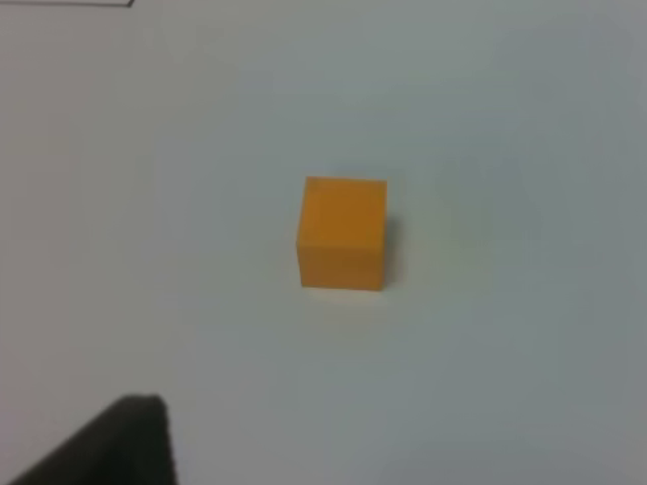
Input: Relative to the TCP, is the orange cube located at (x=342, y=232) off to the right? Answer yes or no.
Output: No.
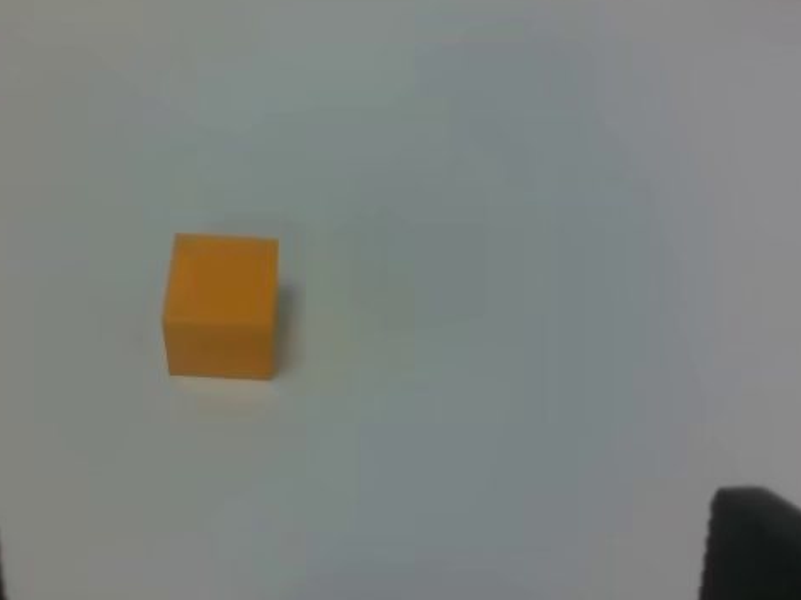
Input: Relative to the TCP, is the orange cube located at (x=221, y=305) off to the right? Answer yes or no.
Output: No.
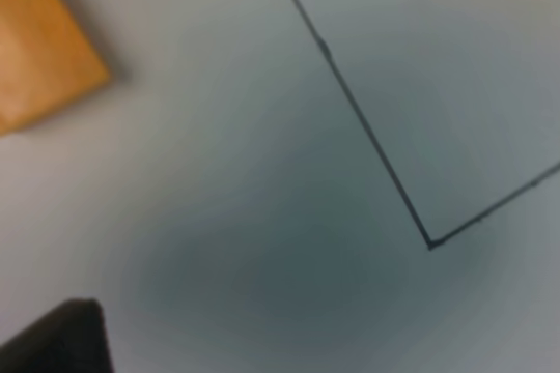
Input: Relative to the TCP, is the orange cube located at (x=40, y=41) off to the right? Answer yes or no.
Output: No.
